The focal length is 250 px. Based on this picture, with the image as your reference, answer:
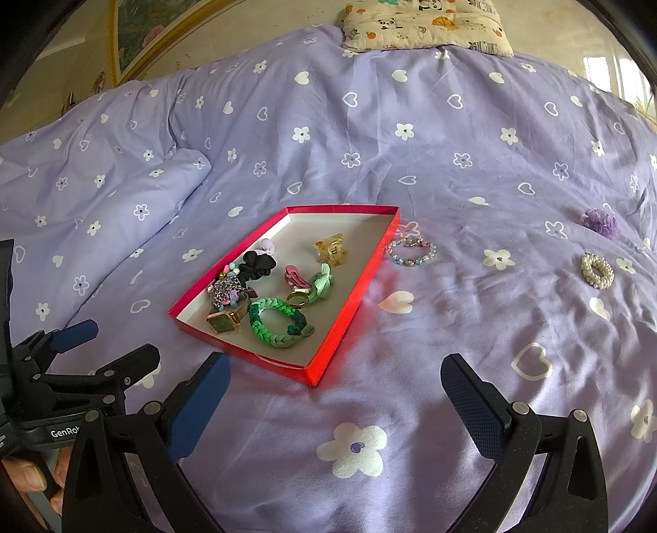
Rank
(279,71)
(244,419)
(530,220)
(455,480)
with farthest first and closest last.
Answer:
(279,71)
(530,220)
(244,419)
(455,480)

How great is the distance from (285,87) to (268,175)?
0.774 ft

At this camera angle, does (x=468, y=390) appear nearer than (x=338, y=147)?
Yes

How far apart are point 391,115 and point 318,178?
222 mm

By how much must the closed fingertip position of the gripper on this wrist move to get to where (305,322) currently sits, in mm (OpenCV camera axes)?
(-28, 2, 107)

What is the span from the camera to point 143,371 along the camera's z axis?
0.116 m

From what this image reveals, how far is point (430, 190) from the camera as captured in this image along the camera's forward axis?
1.329 feet

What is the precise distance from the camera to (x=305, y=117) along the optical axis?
50.6 centimetres

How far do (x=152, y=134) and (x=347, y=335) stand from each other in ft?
3.167

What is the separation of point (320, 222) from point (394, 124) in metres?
0.294

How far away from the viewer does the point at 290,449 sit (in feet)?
0.425

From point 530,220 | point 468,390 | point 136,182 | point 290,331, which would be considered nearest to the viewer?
point 468,390

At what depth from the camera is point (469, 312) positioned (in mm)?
209

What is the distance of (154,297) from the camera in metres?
0.327

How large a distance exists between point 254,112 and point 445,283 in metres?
0.622

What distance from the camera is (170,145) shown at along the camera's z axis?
0.667m

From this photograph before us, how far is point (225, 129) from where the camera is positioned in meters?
0.590

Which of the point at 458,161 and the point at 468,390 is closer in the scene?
the point at 468,390

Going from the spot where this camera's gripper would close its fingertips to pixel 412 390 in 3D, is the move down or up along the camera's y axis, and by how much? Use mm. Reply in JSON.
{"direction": "down", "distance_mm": 40}

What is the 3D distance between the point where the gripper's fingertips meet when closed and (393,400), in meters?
0.066

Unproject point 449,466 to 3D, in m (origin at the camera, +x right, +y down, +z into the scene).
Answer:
(0.067, 0.108, 0.106)

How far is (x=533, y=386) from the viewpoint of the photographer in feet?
0.421

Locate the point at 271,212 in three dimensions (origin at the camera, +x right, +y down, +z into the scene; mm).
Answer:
(-127, -138, 486)

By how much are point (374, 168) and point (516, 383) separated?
0.480 metres

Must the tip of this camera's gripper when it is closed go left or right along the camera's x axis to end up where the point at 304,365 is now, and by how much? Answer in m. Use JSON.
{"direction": "left", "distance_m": 0.026}

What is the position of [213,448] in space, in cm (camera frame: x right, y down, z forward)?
(-8.6, 11.9, 13.6)

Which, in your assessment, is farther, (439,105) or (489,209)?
(439,105)
